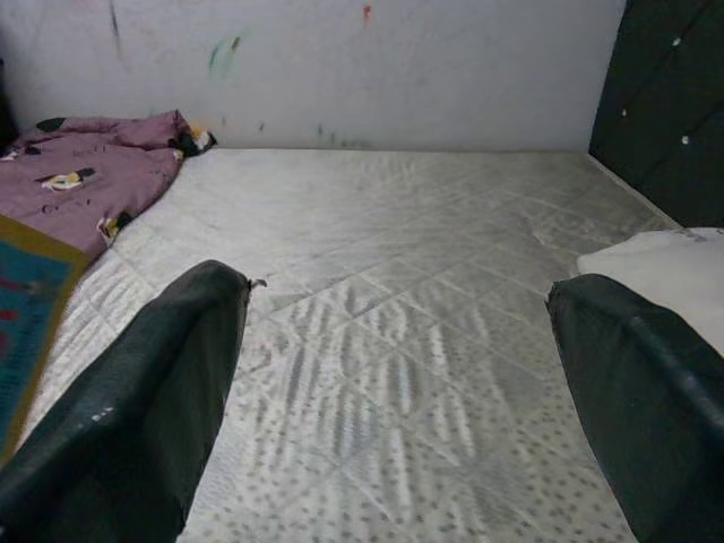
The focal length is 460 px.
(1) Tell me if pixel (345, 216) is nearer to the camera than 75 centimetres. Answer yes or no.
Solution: No
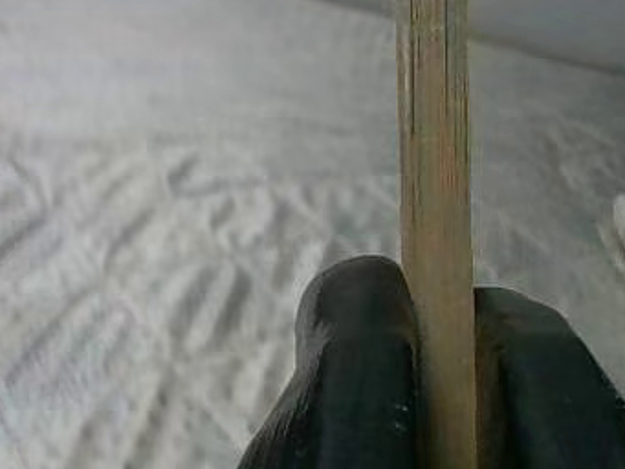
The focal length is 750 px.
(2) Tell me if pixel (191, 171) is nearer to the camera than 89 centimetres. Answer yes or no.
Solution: Yes
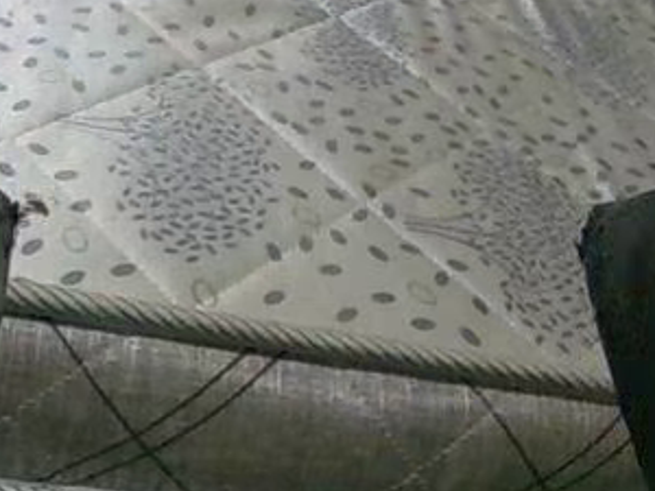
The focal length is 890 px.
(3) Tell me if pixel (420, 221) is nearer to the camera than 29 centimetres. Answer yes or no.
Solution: No
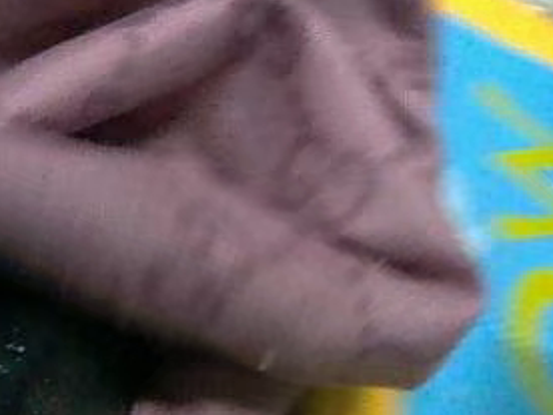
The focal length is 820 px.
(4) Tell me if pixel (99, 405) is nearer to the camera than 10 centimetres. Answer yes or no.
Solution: Yes
